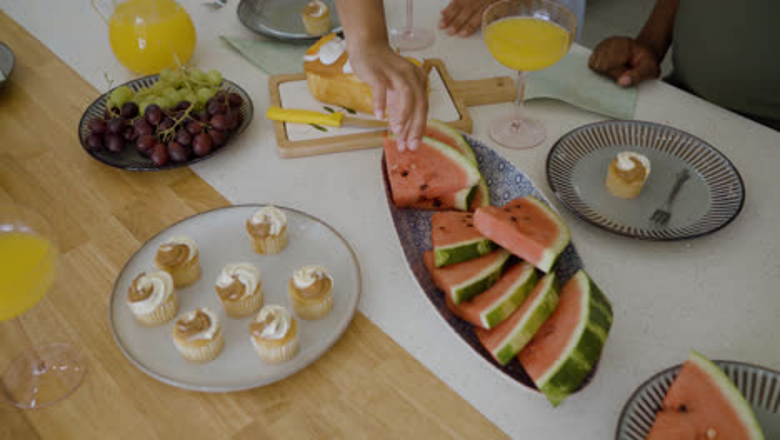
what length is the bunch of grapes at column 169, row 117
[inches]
8.3 in.
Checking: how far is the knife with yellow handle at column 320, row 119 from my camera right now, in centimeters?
123.3 cm.
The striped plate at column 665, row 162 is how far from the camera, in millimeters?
1169 mm.
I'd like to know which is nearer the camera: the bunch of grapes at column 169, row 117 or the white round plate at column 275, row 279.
The white round plate.
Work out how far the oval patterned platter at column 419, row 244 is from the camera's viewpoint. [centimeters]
105.1 cm.
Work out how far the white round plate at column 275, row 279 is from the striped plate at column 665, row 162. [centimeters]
54.0 cm.
